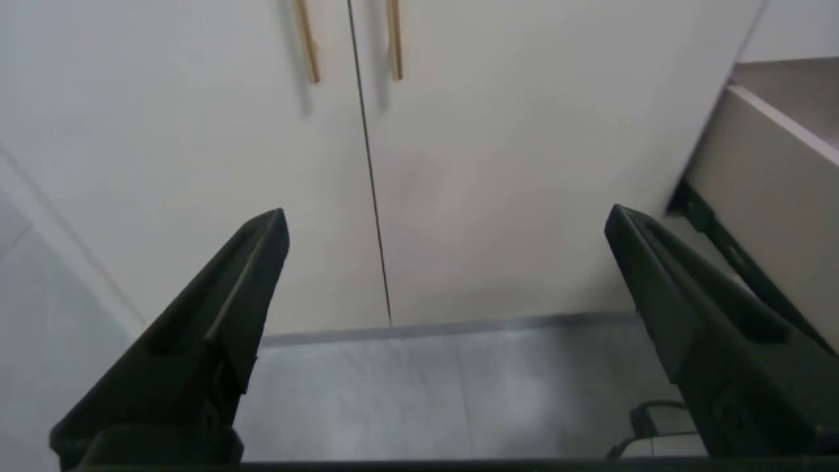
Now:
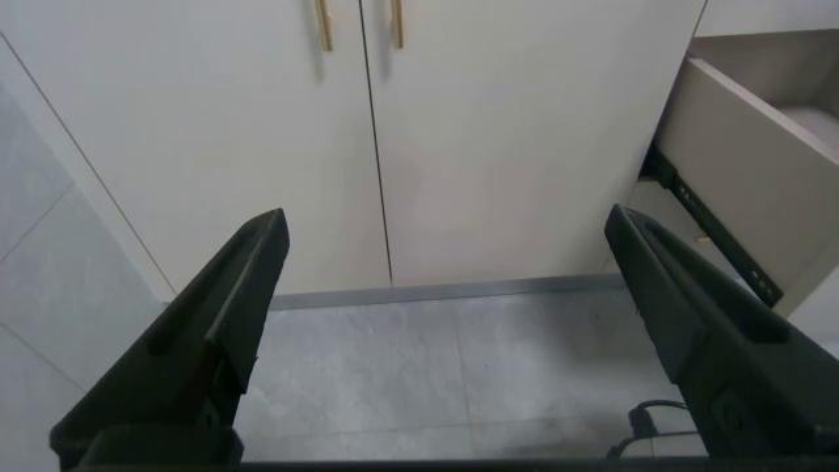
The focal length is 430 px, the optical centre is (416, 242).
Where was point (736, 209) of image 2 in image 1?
[788, 263]
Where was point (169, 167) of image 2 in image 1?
[138, 207]
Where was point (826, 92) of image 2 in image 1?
out of view
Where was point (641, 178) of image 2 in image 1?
[668, 214]
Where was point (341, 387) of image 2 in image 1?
[335, 435]
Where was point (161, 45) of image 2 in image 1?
[119, 75]
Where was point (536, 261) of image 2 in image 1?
[549, 298]
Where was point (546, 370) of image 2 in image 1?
[558, 415]
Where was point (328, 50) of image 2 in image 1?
[313, 78]
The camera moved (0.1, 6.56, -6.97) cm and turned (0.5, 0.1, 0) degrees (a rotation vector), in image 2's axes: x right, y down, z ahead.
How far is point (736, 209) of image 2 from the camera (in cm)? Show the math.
In image 1: (788, 263)
Lens distortion: small
Corrected for the turn = (788, 263) rotated by (-0.5, -0.1, 0) degrees = (787, 267)
Parallax in y = 267 - 209 = 58 px
Pixels from centre = 267 - 242 = 25 px
Depth = (focal length * move down - pixels from centre * move ahead) / parallax = (430 * 6.56 - 25 * (-6.97)) / 58 = (2820.8 - (-174.25)) / 58 = 2995.05 / 58 = 51.6 cm
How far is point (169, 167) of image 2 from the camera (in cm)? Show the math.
In image 1: (138, 207)
Lens distortion: small
Corrected for the turn = (138, 207) rotated by (-0.5, -0.1, 0) degrees = (137, 211)
Parallax in y = 211 - 167 = 44 px
Pixels from centre = 211 - 242 = -31 px
Depth = (focal length * move down - pixels from centre * move ahead) / parallax = (430 * 6.56 - (-31) * (-6.97)) / 44 = (2820.8 - 216.07) / 44 = 2604.73 / 44 = 59.2 cm
